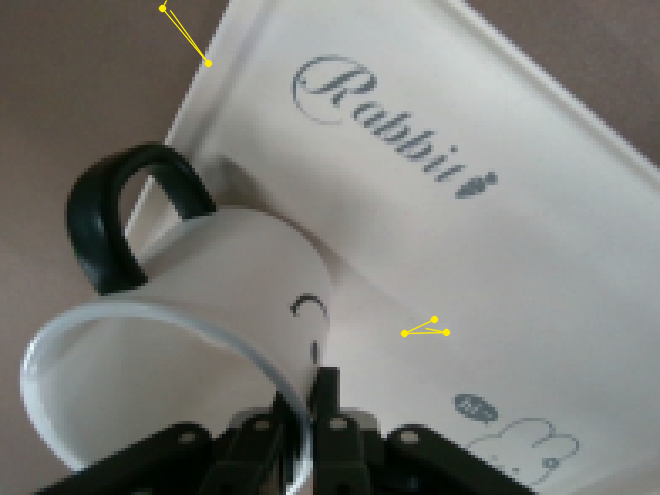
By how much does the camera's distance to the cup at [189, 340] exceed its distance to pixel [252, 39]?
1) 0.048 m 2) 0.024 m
1) 0.048 m
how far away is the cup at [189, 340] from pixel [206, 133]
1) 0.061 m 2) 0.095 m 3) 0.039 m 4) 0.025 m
2) 0.095 m
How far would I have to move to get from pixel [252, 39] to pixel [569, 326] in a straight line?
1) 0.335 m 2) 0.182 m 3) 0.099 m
2) 0.182 m
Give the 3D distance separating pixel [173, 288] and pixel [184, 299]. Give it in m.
0.006 m
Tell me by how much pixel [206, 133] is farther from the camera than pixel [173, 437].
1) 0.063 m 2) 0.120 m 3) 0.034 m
1) 0.063 m
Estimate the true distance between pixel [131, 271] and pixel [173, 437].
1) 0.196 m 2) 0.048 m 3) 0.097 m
2) 0.048 m
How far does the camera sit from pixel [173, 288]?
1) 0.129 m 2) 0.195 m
1) 0.129 m
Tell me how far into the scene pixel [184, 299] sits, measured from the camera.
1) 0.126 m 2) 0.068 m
1) 0.126 m
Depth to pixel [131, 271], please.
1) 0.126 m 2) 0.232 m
1) 0.126 m
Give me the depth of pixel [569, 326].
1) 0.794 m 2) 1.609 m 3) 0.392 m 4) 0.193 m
4) 0.193 m
